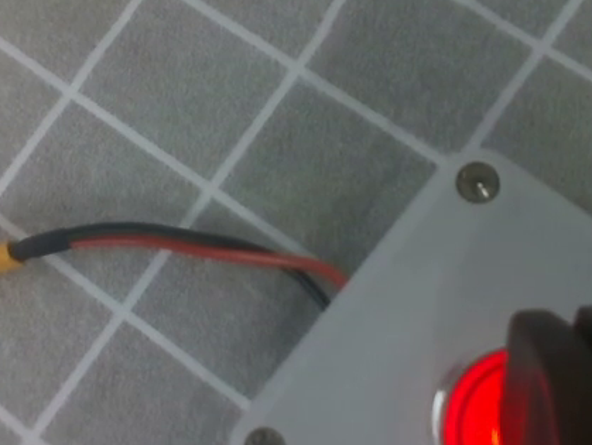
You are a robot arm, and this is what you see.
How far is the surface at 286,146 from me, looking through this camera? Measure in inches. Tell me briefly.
8.8 inches or so.
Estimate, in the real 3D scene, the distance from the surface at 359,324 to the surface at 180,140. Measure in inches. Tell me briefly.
My estimate is 3.7 inches.
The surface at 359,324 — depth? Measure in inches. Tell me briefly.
Estimated at 6.0 inches.
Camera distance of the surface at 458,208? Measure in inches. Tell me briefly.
Maybe 6.1 inches.
